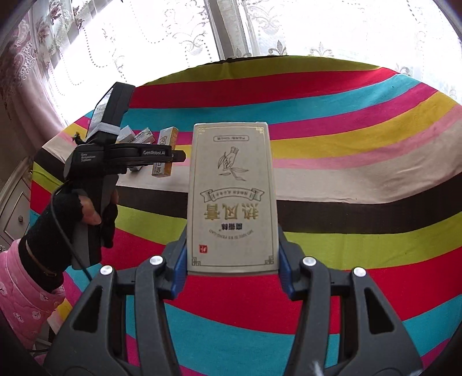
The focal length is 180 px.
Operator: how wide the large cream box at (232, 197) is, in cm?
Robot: 5
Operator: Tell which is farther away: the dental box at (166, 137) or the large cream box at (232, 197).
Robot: dental box
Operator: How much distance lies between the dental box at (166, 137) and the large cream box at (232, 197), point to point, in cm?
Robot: 21
